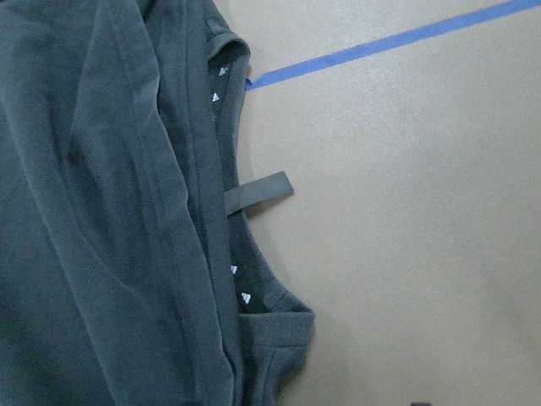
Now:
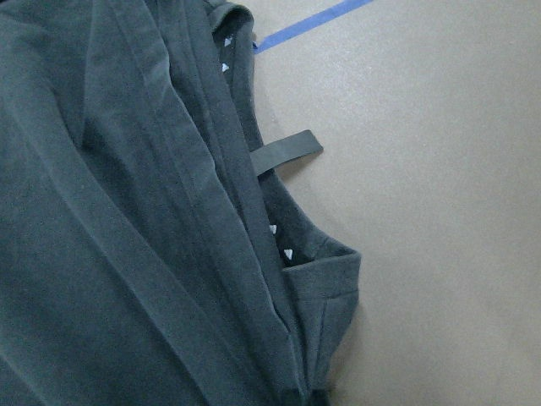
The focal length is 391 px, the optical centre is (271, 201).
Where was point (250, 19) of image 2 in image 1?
[247, 53]
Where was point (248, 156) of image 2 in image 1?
[222, 195]
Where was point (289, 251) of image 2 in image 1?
[247, 295]
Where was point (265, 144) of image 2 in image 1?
[241, 184]
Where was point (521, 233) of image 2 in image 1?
[467, 320]
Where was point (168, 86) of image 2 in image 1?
[154, 110]
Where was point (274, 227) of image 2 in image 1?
[235, 267]
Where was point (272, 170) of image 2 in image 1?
[242, 211]
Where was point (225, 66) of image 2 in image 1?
[216, 96]
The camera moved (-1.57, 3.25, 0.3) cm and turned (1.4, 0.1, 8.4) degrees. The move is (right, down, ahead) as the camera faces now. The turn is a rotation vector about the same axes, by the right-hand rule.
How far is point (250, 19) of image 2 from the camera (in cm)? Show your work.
Same point in image 1: (247, 53)
Lens distortion: small
Without the rotation = (247, 53) rotated by (-1.4, -0.1, -8.4) degrees = (226, 69)
Parallax in y = 69 - 19 = 50 px
Pixels from centre = 69 - 201 = -132 px
Depth = (focal length · move down - pixels from centre · move ahead) / parallax = (391 · 3.25 - (-132) · 0.3) / 50 = (1270.75 - (-39.6)) / 50 = 1310.35 / 50 = 26.2 cm
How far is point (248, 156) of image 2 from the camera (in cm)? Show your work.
Same point in image 1: (222, 195)
Lens distortion: small
Without the rotation = (222, 195) rotated by (-1.4, -0.1, -8.4) degrees = (222, 212)
Parallax in y = 212 - 156 = 56 px
Pixels from centre = 212 - 201 = 11 px
Depth = (focal length · move down - pixels from centre · move ahead) / parallax = (391 · 3.25 - 11 · 0.3) / 56 = (1270.75 - 3.3) / 56 = 1267.45 / 56 = 22.6 cm
